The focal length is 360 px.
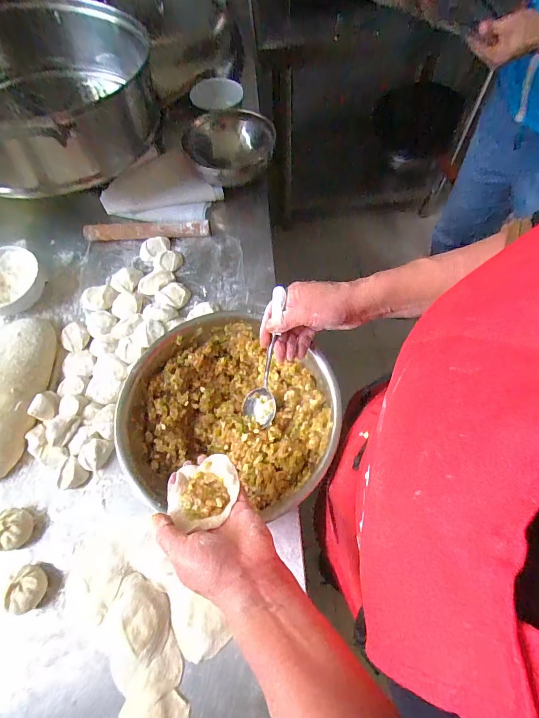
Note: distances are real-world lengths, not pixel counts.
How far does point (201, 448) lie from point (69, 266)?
40.7 centimetres

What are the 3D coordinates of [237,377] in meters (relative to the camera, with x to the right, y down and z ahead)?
(-0.045, 0.026, 0.507)

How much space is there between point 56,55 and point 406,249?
1.580 metres

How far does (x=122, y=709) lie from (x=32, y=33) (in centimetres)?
103.5

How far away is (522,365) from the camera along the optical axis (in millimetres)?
135

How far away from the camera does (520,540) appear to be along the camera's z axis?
9.5 cm

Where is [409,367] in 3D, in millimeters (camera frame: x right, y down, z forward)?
(73, 5, 188)

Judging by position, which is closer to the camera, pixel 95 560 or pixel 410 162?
pixel 95 560

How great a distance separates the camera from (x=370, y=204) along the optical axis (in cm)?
155.3

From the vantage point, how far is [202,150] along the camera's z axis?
2.223 feet

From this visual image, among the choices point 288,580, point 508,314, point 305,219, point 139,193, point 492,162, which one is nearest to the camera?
point 508,314

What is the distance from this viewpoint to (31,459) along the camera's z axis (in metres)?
0.482

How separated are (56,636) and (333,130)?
4.496 feet

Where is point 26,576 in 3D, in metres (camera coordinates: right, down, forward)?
(-0.275, 0.247, 0.411)

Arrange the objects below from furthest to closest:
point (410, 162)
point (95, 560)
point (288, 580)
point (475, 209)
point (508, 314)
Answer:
point (410, 162), point (475, 209), point (95, 560), point (288, 580), point (508, 314)

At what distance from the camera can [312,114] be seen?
1.111m

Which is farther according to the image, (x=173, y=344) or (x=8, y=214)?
(x=8, y=214)

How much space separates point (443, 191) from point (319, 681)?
1.743m

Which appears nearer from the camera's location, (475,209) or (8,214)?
(8,214)

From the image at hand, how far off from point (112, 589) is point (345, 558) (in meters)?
0.267

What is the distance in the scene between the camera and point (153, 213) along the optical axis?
643 mm

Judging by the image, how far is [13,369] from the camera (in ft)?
1.613

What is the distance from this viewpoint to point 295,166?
4.470 ft
